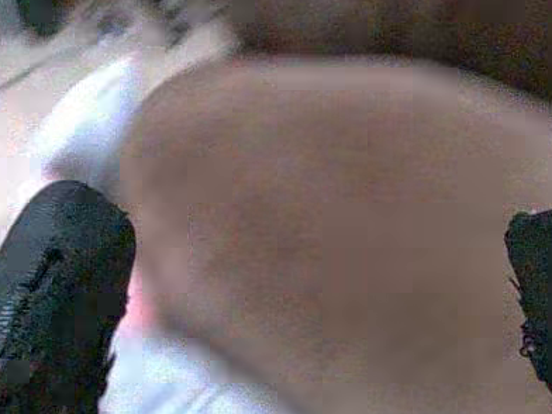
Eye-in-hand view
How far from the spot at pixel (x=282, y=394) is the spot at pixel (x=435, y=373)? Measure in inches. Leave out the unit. 4.2
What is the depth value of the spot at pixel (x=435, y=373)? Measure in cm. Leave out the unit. 39.2
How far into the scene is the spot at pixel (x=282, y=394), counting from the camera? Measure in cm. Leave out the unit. 41.1
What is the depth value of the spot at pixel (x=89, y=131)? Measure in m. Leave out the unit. 0.695
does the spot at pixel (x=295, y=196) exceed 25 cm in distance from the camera yes
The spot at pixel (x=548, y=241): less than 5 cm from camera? no
